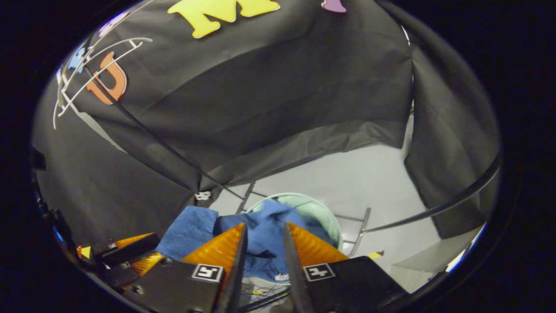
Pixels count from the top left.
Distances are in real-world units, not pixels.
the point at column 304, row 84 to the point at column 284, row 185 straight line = 81.4 cm
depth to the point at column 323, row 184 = 106.7 cm
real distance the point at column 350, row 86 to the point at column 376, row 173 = 66.7 cm
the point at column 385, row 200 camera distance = 79.8 cm
